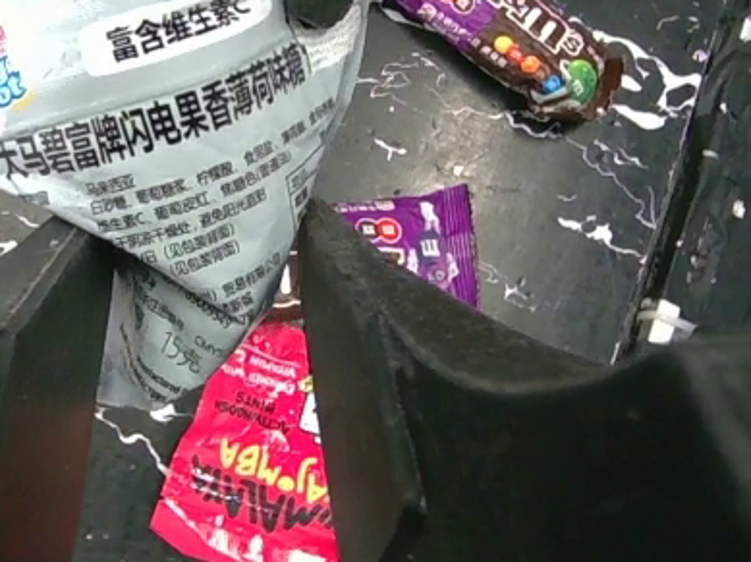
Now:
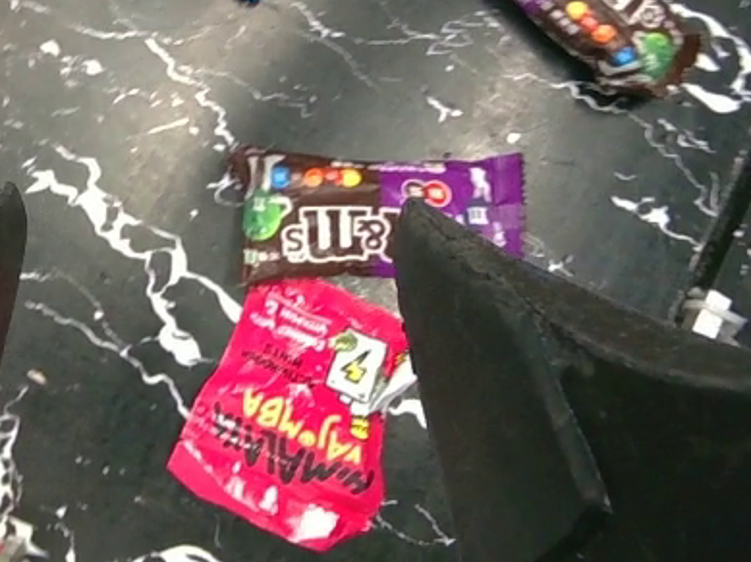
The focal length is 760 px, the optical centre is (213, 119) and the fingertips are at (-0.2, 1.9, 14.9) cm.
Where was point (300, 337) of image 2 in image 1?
[270, 382]
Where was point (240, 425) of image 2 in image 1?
[219, 477]
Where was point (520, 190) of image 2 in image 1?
[469, 219]
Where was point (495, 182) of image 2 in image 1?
[444, 214]
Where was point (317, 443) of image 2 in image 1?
[296, 487]
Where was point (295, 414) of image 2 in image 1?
[272, 461]
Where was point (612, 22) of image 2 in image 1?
[538, 53]
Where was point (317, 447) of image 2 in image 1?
[296, 491]
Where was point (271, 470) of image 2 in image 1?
[253, 519]
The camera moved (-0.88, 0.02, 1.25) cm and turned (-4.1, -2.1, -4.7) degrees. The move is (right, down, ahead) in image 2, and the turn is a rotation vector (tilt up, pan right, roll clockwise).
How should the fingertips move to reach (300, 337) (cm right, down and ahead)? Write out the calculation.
Same point in image 1: (270, 382)
Lens distortion: small
With the camera's turn undone = (270, 382) rotated by (4.1, 2.1, 4.7) degrees = (277, 328)
Disparity in x = 277 − 300 = -23 px
Pixels from centre = 277 − 213 = 64 px
Depth = (focal length × move right − pixels from centre × move ahead) / disparity = (760 × (-0.88) − 64 × 1.25) / (-23) = (-668.8 − 80) / (-23) = -748.8 / (-23) = 32.6 cm
Right of the camera = (x − centre x) × depth / focal length = (300 − 213) × 32.6 / 760 = 3.7 cm
Down from the camera = (y − centre y) × depth / focal length = (337 − 119) × 32.6 / 760 = 9.4 cm
From the fingertips = (right, down, depth) − fingertips = (3.7, 9.4, 32.6) − (-0.2, 1.9, 14.9) = (3.9, 7.5, 17.7) cm
Is that point where the fingertips would close? no
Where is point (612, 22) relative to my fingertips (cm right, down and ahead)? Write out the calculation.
Same point in image 1: (538, 53)
Lens distortion: small, but the parallax is too slight for a reliable depth
Depth ≈ 33.0 cm
Right of the camera ≈ 17.5 cm
Down from the camera ≈ -4.3 cm
From the fingertips = (right, down, depth) − fingertips = (17.5, -4.3, 33.0) − (-0.2, 1.9, 14.9) = (17.7, -6.2, 18.1) cm
Is that point where the fingertips would close? no
